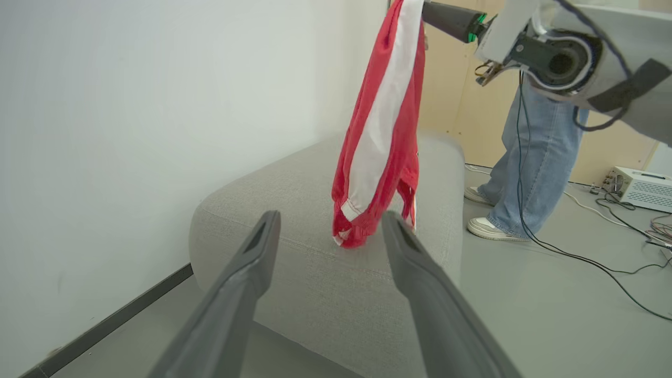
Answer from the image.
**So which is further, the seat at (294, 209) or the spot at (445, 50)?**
The spot at (445, 50).

